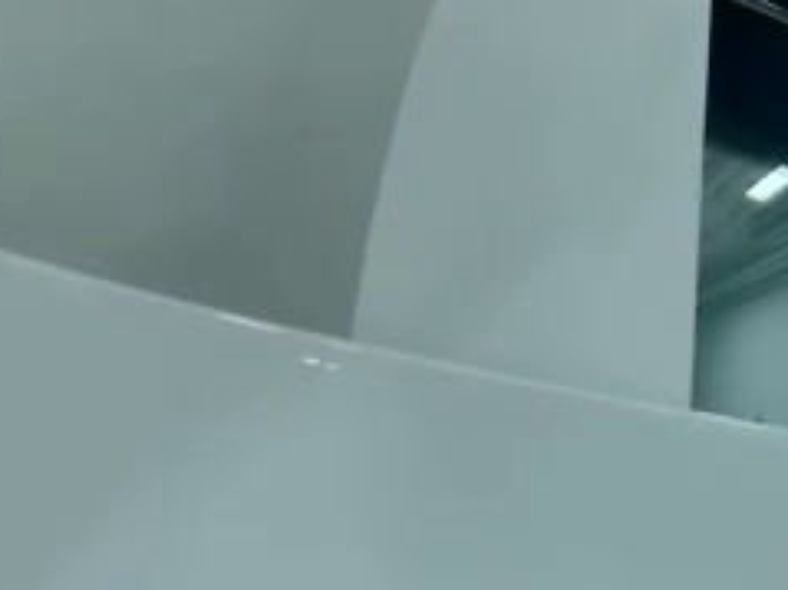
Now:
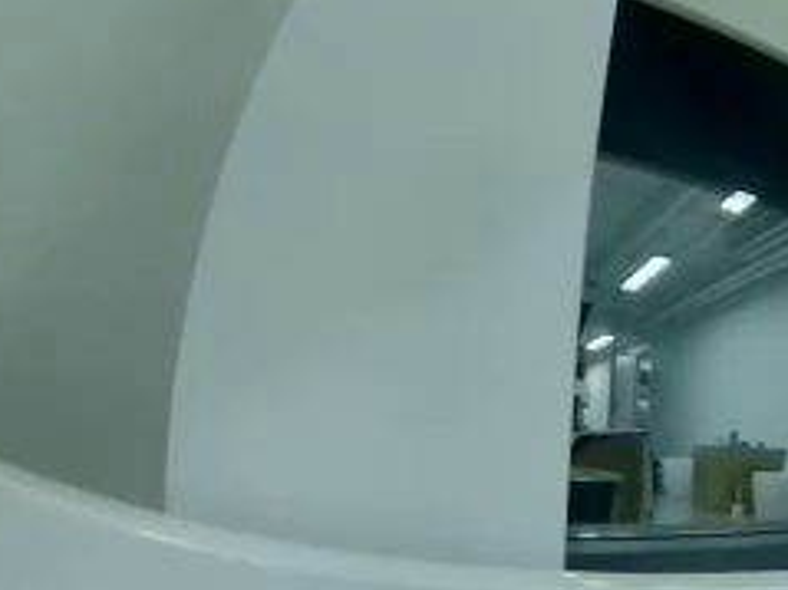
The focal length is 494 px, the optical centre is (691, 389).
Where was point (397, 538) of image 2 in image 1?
[534, 387]
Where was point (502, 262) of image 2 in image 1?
[624, 170]
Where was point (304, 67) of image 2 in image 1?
[453, 5]
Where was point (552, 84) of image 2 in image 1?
[656, 36]
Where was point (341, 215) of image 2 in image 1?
[492, 122]
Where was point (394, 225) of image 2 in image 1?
[536, 134]
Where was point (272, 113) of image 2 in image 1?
[428, 38]
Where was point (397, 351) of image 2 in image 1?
[540, 231]
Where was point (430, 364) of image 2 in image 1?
[567, 244]
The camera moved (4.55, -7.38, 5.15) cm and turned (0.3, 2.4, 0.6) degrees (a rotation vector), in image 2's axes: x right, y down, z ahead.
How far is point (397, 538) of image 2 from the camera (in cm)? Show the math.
Same point in image 1: (534, 387)
Lens distortion: too large to triangulate
Depth by eye ≈ 22.2 cm
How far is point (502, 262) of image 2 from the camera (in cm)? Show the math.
Same point in image 1: (624, 170)
Lens distortion: too large to triangulate
Depth by eye ≈ 26.2 cm
